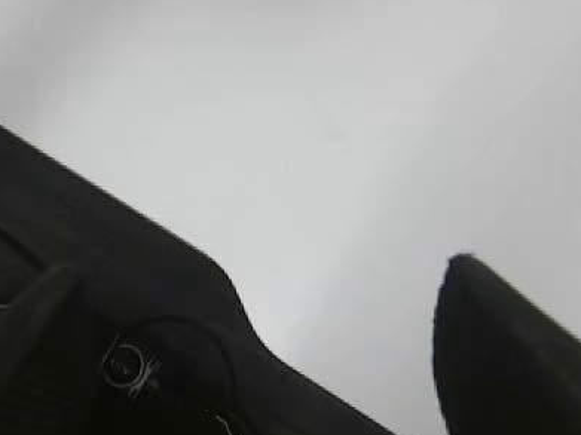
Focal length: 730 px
<question>Give the depth of the point at column 335, row 125 relative to the camera. In mm, please.</question>
<answer>400</answer>
<question>From the point at column 82, row 404, how far is the point at column 404, row 361? In mm, please.</question>
<answer>269</answer>
<question>Given the point at column 150, row 126 and the point at column 82, row 404, return the one closer to the camera.</question>
<answer>point at column 82, row 404</answer>
<question>How far would I have to move to get from the point at column 150, row 126 to the point at column 335, row 125 in a straight line? In mm, please.</question>
<answer>104</answer>
<question>I want to know how far the point at column 333, row 97 is from the point at column 9, row 336. In mm, please.</question>
<answer>327</answer>
<question>Which is at a greater distance from the camera, the point at column 430, row 281 or the point at column 9, row 336?</question>
<answer>point at column 430, row 281</answer>
